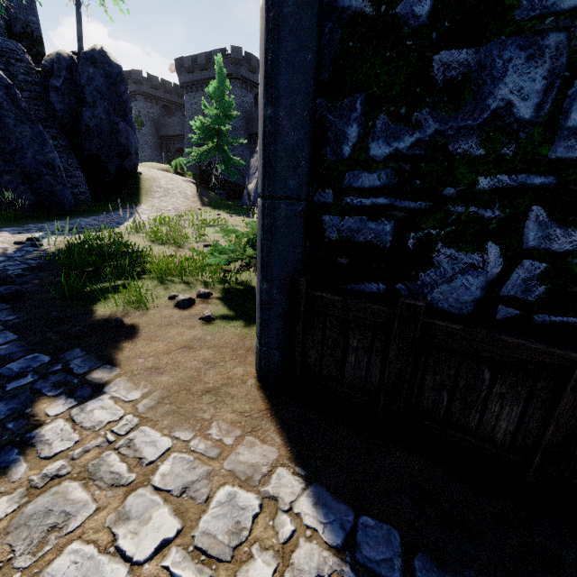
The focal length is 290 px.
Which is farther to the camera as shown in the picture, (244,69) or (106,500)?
(244,69)

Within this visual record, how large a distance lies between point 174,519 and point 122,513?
1.05 feet

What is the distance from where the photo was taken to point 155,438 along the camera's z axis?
2.22 metres

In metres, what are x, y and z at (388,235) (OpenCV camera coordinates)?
(0.73, -0.39, 2.12)

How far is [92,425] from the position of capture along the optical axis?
2309mm

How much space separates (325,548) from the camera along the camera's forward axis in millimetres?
1602

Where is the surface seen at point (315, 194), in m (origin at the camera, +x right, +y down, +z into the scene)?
(0.22, -0.76, 2.33)

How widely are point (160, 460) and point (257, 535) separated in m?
0.86

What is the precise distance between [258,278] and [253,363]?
3.59 ft

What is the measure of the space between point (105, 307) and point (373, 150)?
4.30 m

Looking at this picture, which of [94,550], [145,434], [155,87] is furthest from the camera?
[155,87]

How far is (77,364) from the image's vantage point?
3043 millimetres

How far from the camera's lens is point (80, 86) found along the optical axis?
52.4ft

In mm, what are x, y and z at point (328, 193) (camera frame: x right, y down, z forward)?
(315, -747, 2266)

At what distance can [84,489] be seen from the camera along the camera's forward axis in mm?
1841

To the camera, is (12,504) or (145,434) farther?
(145,434)

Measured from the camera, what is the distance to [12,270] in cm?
586

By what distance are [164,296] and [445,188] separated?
176 inches

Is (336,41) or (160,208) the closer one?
(336,41)

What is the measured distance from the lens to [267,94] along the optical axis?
6.79 ft

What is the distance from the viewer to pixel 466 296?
6.45 ft

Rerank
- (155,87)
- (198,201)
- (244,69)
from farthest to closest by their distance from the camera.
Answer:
(155,87) → (244,69) → (198,201)

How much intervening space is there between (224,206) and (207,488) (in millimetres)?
21364
